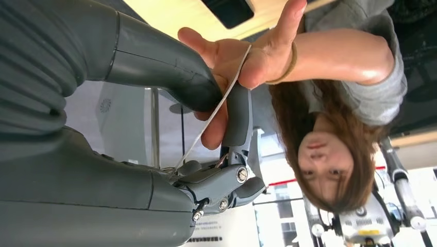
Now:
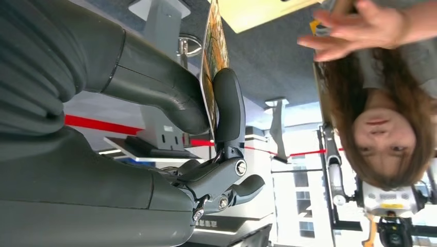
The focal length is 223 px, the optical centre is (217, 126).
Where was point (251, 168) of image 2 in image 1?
hidden
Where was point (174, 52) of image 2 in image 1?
hidden
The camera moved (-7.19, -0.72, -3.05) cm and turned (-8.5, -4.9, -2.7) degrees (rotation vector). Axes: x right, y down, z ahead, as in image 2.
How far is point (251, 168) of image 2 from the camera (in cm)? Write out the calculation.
Same point in image 1: hidden, so can't triangulate
Depth by eye ≈ 581.4 cm
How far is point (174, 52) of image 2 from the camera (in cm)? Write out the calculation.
Same point in image 1: hidden, so can't triangulate
Depth by eye ≈ 146.5 cm
